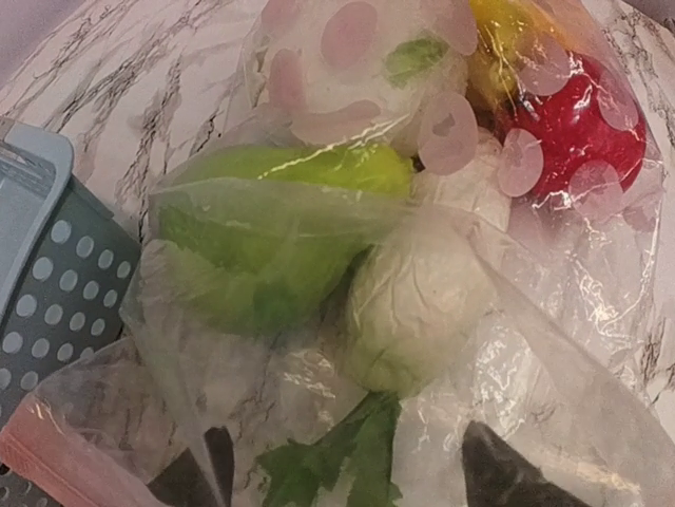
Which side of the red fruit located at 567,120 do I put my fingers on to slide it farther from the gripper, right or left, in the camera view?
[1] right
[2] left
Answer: 2
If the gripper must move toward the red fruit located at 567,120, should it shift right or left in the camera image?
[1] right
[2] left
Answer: 1
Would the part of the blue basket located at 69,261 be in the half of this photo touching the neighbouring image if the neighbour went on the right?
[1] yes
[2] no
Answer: 2
